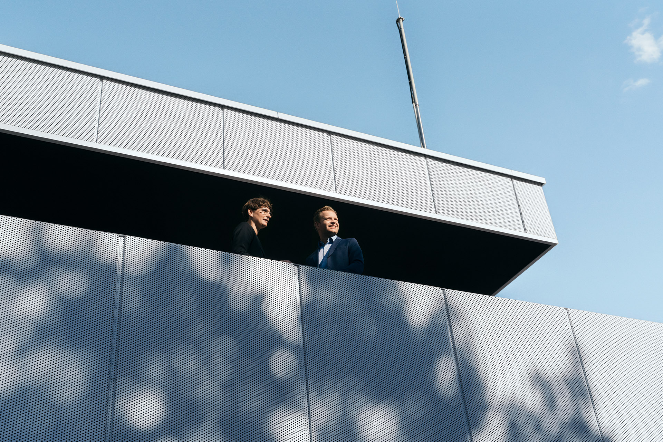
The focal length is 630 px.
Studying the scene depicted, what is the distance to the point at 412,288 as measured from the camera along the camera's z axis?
5582 millimetres

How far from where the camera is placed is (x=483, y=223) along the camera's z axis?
30.6ft

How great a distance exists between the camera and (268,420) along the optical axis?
14.3 feet

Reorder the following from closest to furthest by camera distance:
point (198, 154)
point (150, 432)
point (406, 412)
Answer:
point (150, 432)
point (406, 412)
point (198, 154)

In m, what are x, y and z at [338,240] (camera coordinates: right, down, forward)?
(0.06, 0.18, 6.00)

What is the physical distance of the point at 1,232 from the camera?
4.23 m

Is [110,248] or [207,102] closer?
[110,248]

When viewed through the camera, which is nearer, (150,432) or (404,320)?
(150,432)

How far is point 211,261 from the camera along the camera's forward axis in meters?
4.84

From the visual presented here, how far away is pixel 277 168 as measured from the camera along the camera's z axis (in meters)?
8.29

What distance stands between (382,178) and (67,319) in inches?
221

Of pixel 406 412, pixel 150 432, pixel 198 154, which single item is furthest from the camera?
pixel 198 154

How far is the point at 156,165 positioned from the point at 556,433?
526 cm

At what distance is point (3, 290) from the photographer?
13.3ft

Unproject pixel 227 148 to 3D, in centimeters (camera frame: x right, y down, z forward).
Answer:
(-134, -94, 812)

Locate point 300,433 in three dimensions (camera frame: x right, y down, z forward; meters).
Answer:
(-0.22, 1.50, 4.44)

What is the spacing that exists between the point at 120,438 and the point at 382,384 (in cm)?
201

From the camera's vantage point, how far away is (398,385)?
5.00m

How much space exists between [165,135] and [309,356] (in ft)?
13.6

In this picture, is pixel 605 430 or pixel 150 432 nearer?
pixel 150 432

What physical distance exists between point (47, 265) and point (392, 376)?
2694mm

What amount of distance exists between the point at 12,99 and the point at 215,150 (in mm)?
2377

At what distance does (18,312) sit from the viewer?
4.01 m
